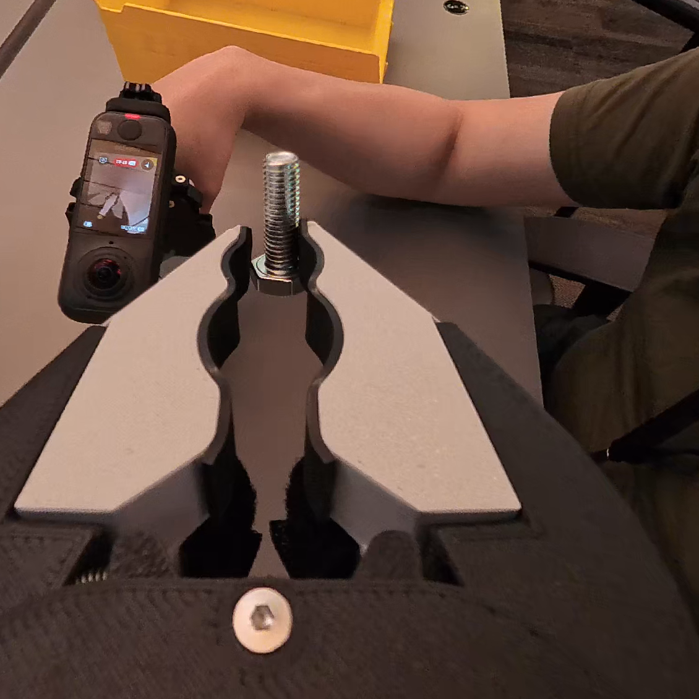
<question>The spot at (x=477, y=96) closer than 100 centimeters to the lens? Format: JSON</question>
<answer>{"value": true}</answer>
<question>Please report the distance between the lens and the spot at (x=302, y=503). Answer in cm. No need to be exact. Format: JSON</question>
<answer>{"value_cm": 37}</answer>
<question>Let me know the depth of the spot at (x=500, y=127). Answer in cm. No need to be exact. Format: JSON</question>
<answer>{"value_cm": 42}</answer>
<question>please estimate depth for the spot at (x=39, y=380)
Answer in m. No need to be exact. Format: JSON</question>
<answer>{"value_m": 0.08}</answer>
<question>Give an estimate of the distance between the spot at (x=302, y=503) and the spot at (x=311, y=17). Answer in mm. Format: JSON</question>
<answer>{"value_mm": 578}</answer>
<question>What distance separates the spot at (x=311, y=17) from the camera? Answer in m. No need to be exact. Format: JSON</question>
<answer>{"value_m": 0.58}</answer>
